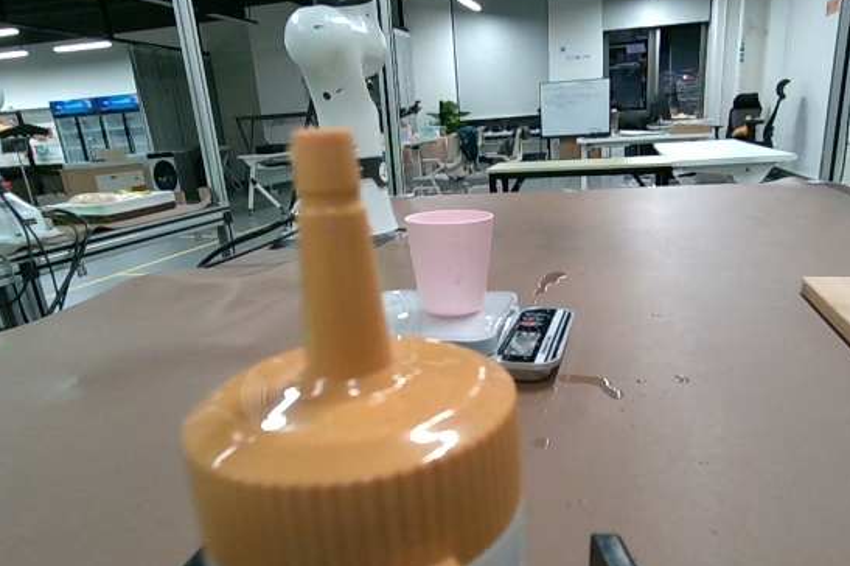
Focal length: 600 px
Would the cup need a longer hook than the bottle at (355, 461) to pull it in to the camera?
[a] no
[b] yes
[b]
Relative to the cup, does the bottle at (355, 461) belong to the background or the foreground of the shot?
[a] the foreground
[b] the background
[a]
